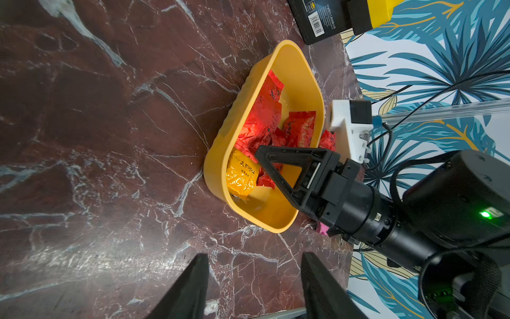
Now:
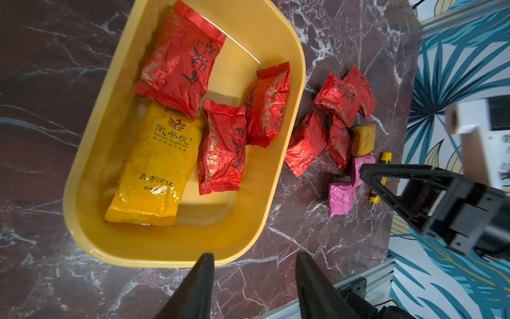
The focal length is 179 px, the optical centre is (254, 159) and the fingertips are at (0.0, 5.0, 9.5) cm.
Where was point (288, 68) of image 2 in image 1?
[315, 115]
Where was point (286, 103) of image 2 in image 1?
[311, 136]
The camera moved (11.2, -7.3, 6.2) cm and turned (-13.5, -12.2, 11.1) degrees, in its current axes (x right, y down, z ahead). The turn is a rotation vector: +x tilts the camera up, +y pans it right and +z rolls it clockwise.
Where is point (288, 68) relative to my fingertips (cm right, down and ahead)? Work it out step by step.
Match in image 1: (315, 115)
Lens distortion: small
Corrected for the turn = (315, 115) rotated by (13.5, 12.2, -11.1) degrees = (354, 41)
Disparity in x = 354 − 288 = 66 px
Pixels from centre = 354 − 254 = 100 px
Depth = (focal length × move right − pixels from centre × move ahead) ÷ disparity = (179 × 11.2 − 100 × 6.2) ÷ 66 = (2004.8 − 620) ÷ 66 = 1384.8 ÷ 66 = 21.0 cm
Right of the camera ≈ 4.1 cm
Down from the camera ≈ -9.9 cm
From the fingertips = (right, down, depth) − fingertips = (4.1, -9.9, 21.0) − (0.0, 5.0, 9.5) = (4.1, -14.9, 11.5) cm
Would the fingertips close on that exact spot? no
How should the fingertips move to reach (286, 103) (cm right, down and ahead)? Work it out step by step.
Match in image 1: (311, 136)
Lens distortion: small
Corrected for the turn = (311, 136) rotated by (13.5, 12.2, -11.1) degrees = (352, 69)
Disparity in x = 352 − 286 = 66 px
Pixels from centre = 352 − 254 = 98 px
Depth = (focal length × move right − pixels from centre × move ahead) ÷ disparity = (179 × 11.2 − 98 × 6.2) ÷ 66 = (2004.8 − 607.6) ÷ 66 = 1397.2 ÷ 66 = 21.2 cm
Right of the camera ≈ 3.8 cm
Down from the camera ≈ -6.1 cm
From the fingertips = (right, down, depth) − fingertips = (3.8, -6.1, 21.2) − (0.0, 5.0, 9.5) = (3.8, -11.1, 11.7) cm
Would the fingertips close on that exact spot? no
